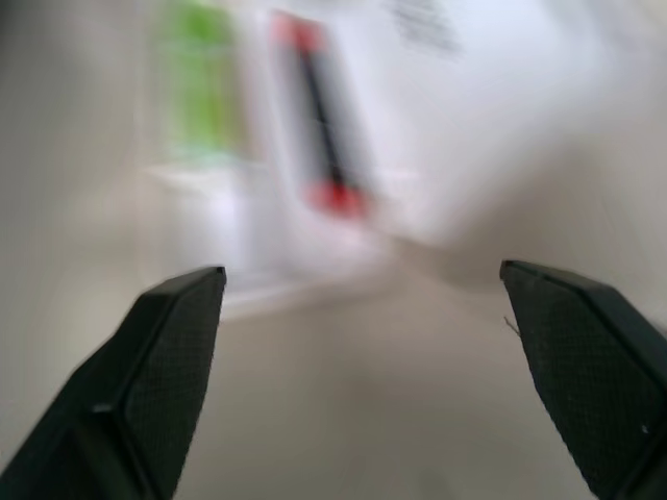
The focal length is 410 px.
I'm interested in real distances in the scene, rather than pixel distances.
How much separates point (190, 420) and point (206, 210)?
119 millimetres

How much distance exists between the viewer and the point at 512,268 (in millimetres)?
96

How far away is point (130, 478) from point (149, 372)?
0.015m

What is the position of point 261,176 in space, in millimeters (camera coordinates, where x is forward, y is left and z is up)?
(186, 30, 34)

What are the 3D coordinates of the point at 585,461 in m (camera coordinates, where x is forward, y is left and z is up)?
(0.071, -0.045, -0.037)

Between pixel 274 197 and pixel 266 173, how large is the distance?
0.56 inches

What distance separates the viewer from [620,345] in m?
0.063

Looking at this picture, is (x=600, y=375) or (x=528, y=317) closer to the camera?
(x=600, y=375)

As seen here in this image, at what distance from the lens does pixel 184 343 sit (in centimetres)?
7.4

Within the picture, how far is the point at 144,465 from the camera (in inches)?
2.38

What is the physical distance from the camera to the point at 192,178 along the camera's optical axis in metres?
0.190

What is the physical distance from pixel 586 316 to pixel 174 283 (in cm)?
7.6

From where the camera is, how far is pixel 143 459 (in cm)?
6.0

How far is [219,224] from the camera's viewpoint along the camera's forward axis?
0.578 feet

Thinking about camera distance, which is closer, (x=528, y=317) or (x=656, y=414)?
(x=656, y=414)

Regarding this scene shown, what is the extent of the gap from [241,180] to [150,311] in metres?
0.125

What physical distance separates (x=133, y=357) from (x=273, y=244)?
0.110 m

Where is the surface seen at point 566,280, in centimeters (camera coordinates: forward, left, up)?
(7.8, -4.5, -0.6)

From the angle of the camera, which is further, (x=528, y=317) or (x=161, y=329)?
(x=528, y=317)

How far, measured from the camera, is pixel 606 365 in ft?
0.215

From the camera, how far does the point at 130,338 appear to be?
0.063 meters
